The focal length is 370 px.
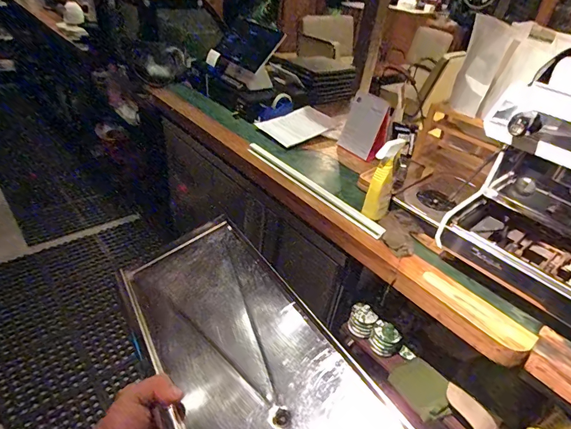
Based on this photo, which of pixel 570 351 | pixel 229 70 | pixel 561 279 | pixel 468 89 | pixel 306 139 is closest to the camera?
pixel 570 351

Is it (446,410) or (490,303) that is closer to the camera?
(490,303)

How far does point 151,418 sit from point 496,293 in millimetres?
852

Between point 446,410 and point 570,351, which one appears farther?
point 446,410

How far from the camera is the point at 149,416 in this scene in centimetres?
39.5

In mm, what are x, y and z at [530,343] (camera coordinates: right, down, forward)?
(513, 269, 778)

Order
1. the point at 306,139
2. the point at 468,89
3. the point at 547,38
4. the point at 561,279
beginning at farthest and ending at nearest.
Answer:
the point at 306,139 > the point at 468,89 > the point at 547,38 > the point at 561,279

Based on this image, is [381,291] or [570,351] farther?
[381,291]

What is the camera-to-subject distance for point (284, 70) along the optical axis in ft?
5.805

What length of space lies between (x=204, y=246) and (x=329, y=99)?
1613mm

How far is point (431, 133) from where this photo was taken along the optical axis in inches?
58.80

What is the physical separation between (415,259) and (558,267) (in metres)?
0.319

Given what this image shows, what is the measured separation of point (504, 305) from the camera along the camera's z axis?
0.904 m

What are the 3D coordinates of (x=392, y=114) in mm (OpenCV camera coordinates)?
(385, -360, 1344)

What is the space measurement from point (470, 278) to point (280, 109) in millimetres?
1058

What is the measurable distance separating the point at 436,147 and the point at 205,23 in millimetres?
1052

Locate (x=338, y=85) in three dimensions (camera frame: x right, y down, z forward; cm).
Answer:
(28.5, -69.2, 199.8)

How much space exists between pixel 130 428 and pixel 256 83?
1.583 m

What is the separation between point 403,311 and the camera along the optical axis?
115.4 centimetres

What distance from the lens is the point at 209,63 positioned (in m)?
1.621

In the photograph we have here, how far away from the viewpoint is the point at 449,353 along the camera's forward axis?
1.095m

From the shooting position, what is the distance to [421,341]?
1.128 m

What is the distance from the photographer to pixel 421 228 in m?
1.065
